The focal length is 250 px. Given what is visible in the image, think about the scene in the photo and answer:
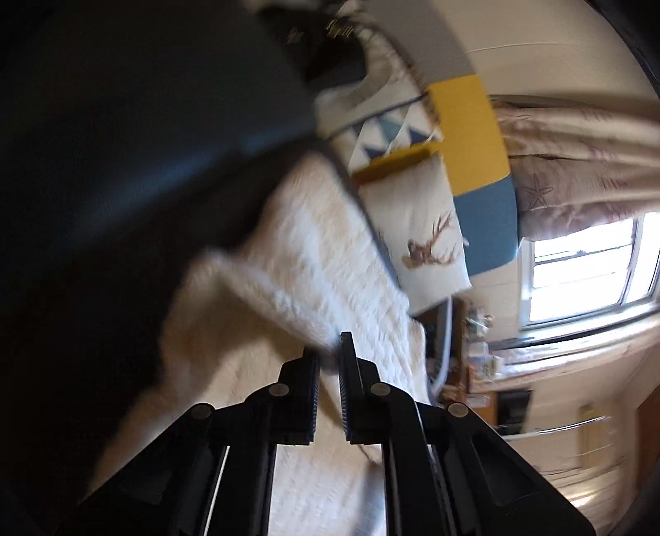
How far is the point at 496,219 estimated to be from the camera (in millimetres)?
764

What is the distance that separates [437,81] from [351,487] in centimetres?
90.3

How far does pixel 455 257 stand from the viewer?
0.765 m

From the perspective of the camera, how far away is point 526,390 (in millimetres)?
1595

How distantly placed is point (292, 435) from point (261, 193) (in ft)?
0.490

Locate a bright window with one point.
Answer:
(585, 268)

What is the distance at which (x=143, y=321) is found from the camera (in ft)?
0.283

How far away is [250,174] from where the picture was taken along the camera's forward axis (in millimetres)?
161

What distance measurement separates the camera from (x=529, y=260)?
1063mm

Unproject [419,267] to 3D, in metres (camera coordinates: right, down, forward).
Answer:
(0.294, -0.027, 0.757)

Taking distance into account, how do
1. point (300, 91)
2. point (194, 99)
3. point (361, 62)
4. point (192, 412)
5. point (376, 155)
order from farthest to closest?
point (376, 155)
point (361, 62)
point (300, 91)
point (194, 99)
point (192, 412)

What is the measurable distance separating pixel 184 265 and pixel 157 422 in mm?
74

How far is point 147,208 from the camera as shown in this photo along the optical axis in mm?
97

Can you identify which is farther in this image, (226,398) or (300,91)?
(300,91)

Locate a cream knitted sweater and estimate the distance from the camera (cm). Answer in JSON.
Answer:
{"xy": [330, 256], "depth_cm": 16.9}

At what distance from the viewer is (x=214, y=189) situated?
134 mm

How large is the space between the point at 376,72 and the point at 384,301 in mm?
580

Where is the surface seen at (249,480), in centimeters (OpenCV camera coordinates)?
(-1.8, 4.9, 4.4)

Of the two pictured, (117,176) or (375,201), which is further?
(375,201)
